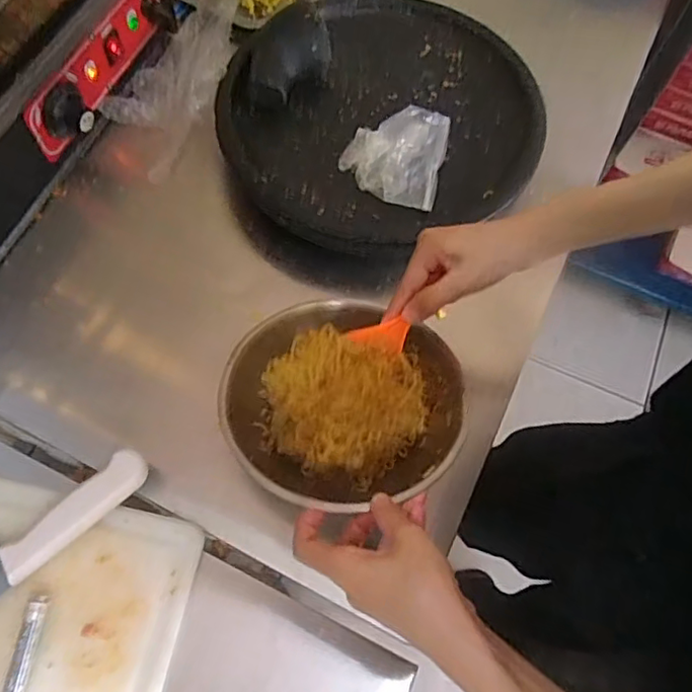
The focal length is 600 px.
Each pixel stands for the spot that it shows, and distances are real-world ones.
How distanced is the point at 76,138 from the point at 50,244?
0.387ft

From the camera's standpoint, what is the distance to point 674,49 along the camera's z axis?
3.045ft

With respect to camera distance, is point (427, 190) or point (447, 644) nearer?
point (447, 644)

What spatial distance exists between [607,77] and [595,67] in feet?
0.127

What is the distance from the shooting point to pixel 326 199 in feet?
1.965

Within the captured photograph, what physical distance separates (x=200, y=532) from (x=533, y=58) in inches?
43.84

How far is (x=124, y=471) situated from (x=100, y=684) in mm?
157

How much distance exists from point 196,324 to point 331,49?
0.340 metres

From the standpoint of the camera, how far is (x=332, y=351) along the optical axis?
0.462 metres

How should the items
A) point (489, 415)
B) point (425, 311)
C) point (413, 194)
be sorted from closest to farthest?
point (425, 311) → point (413, 194) → point (489, 415)

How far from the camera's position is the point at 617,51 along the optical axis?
3.764 ft

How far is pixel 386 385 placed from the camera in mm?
453

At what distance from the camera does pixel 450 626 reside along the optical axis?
1.086 feet

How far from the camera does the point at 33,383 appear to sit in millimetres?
622

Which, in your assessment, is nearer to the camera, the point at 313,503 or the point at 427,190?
the point at 313,503

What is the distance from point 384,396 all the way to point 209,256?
0.322 meters

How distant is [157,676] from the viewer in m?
0.467

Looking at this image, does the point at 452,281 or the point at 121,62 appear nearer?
the point at 452,281

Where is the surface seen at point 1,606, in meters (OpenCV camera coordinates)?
(-0.271, 0.205, 0.473)

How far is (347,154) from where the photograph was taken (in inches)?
23.73

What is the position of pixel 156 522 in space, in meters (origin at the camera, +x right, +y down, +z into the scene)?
(-0.158, 0.147, 0.504)

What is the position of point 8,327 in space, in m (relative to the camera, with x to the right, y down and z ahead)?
(-0.348, -0.019, 0.613)

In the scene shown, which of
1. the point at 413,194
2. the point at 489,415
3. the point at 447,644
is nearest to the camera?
the point at 447,644
